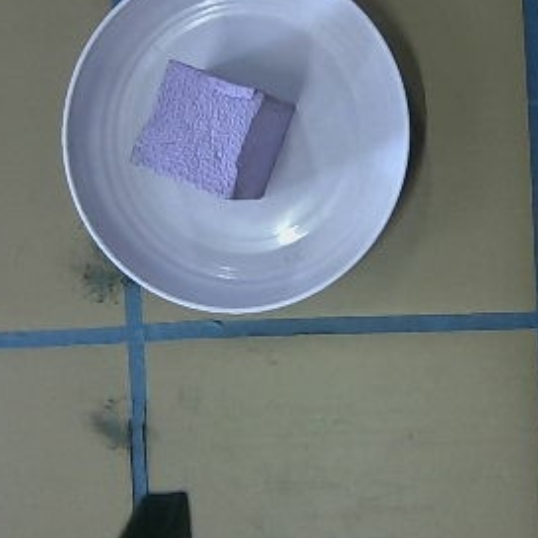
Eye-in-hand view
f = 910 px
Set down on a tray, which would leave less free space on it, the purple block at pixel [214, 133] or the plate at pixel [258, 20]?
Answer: the plate
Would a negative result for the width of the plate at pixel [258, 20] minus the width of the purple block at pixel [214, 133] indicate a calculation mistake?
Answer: yes
